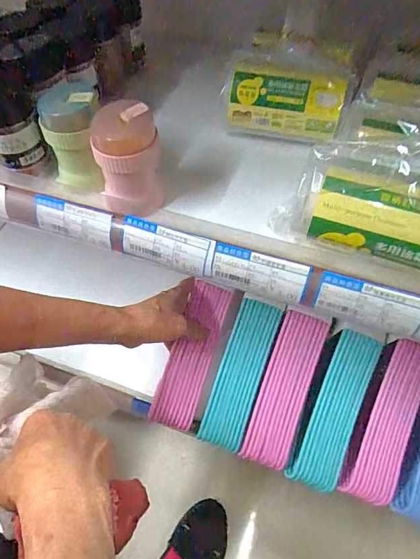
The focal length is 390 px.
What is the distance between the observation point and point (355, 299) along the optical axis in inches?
12.44

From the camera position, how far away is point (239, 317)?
0.512m

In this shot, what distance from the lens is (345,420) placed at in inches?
18.79

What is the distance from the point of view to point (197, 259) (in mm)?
344

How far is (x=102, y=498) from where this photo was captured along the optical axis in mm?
235

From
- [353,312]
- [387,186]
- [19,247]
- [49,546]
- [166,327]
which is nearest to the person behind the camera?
[49,546]

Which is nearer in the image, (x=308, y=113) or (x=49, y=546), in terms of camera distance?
(x=49, y=546)

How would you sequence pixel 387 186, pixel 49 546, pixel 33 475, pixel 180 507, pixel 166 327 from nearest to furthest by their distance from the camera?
pixel 49 546
pixel 33 475
pixel 387 186
pixel 166 327
pixel 180 507

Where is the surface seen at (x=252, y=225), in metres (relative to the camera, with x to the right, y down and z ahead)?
(0.036, -0.046, 0.338)

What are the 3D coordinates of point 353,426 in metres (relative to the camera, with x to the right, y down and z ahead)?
(0.174, 0.178, 0.475)

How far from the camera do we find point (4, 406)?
1.076 feet

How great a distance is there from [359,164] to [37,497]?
0.995ft

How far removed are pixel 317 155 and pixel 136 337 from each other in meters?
0.263

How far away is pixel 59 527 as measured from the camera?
0.212 meters

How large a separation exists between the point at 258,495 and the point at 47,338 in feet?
1.602

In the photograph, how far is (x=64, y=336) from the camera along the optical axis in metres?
0.401

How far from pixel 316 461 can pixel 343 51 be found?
440 millimetres

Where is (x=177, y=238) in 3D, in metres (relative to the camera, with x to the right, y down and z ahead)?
(-0.029, -0.036, 0.343)

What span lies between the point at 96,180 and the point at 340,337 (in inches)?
13.11

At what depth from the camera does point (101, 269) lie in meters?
0.804

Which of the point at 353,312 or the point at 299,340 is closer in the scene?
the point at 353,312

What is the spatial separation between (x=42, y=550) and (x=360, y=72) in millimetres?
427

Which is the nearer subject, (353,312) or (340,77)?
(353,312)
